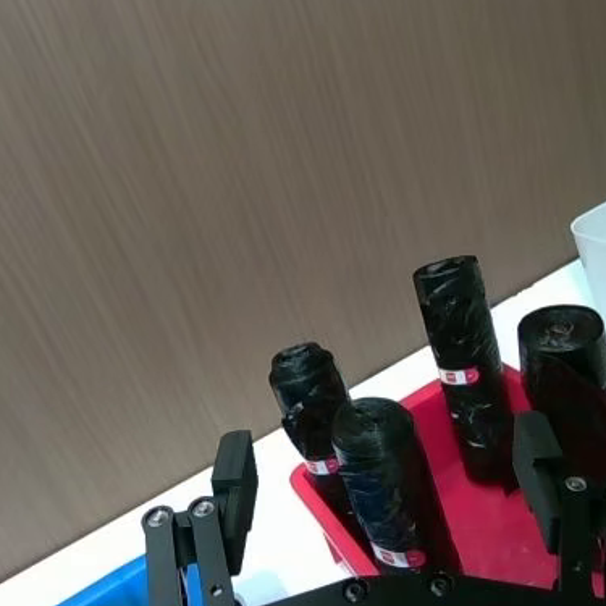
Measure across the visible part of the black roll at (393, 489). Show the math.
Actual span ≈ 4.0 cm
Opposite edges: (352, 503), (430, 478)
Span in pixels = √((430 − 352)² + (503 − 478)²) = 82 px
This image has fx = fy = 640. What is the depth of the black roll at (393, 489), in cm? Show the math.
Depth = focal length × actual span ÷ span in pixels = 640 × 4.0 ÷ 82 = 31.2 cm
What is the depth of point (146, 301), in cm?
53.3
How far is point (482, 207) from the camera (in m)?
0.671
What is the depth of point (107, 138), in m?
0.497
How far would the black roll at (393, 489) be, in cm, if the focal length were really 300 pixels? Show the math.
Depth = focal length × actual span ÷ span in pixels = 300 × 4.0 ÷ 82 = 14.6 cm
